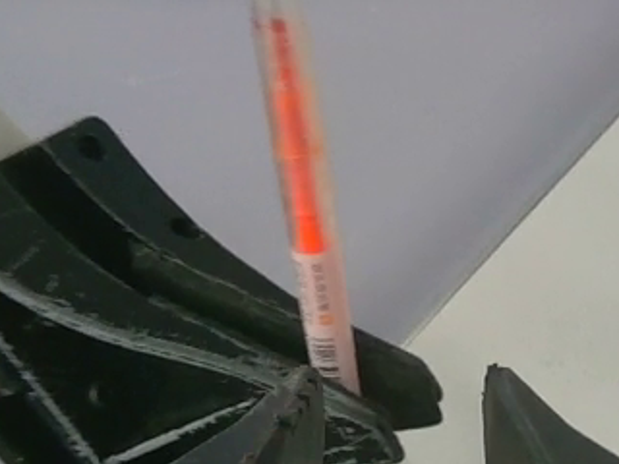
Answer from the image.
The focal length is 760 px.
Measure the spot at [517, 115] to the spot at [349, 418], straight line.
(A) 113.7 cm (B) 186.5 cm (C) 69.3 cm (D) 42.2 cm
C

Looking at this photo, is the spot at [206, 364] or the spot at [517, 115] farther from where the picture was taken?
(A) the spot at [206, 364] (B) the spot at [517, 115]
B

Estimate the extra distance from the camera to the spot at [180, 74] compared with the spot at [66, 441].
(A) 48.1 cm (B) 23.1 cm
A

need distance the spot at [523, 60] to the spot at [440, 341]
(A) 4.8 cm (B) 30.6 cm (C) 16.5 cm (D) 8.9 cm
B

